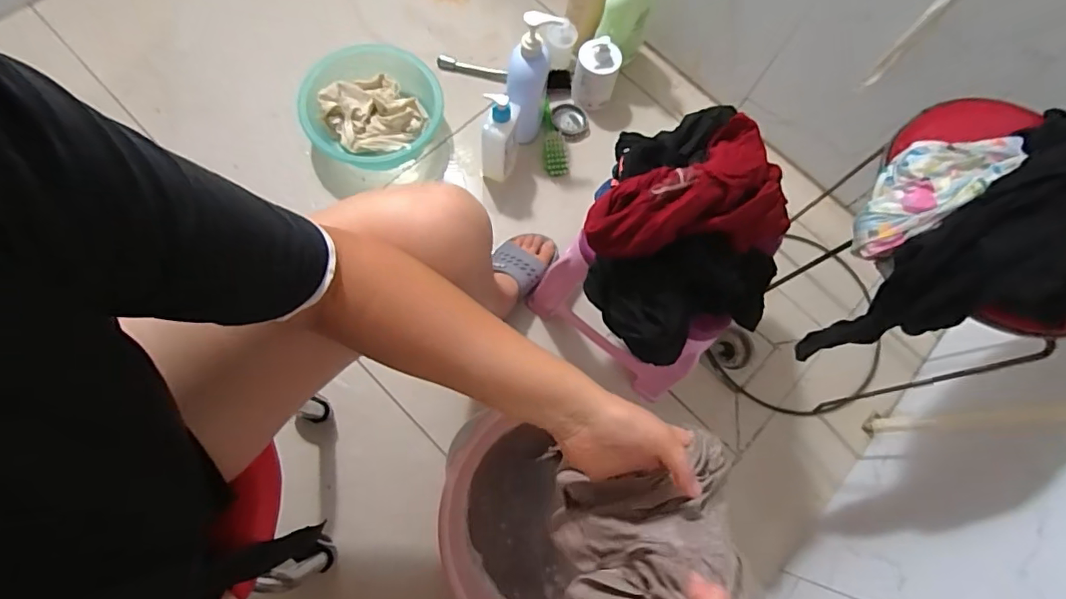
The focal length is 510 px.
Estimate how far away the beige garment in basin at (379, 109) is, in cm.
100.2
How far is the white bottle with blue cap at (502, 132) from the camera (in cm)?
93.4
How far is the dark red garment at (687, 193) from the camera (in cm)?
53.5
